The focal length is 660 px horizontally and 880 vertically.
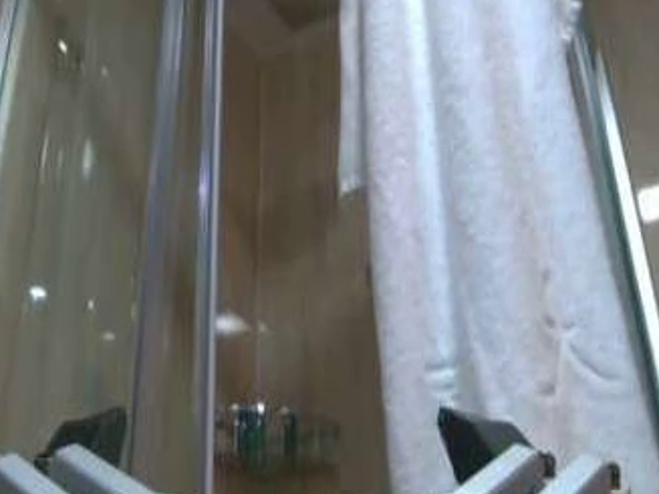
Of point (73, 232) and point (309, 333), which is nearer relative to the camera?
point (73, 232)

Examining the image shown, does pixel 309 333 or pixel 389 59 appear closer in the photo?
pixel 389 59

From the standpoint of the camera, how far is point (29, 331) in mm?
886

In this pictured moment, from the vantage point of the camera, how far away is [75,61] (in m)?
1.067

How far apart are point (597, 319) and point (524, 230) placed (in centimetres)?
8.0

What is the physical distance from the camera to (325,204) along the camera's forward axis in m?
1.678

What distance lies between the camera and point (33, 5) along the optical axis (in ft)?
3.525

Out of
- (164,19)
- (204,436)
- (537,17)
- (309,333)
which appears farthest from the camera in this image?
(309,333)

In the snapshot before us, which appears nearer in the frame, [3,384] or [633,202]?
[3,384]

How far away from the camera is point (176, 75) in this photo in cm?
79.5

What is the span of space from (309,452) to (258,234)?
0.471 meters

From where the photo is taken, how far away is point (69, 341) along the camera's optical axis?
2.707 feet

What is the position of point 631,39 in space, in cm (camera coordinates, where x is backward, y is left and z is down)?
(-147.3, -64.1, -33.6)

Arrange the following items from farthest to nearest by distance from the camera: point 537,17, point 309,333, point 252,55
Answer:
point 252,55, point 309,333, point 537,17

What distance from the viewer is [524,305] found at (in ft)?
1.851

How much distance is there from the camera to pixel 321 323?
1586 millimetres

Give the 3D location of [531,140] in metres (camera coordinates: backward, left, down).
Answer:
(-0.674, -0.197, -0.080)

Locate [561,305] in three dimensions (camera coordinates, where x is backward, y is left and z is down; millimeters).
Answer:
(-592, -197, 37)

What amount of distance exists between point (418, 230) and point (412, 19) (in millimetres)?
200

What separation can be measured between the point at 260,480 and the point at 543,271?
1028mm

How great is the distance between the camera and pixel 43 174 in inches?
39.89

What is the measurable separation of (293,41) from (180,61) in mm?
1126

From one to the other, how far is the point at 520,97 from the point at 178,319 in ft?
1.298
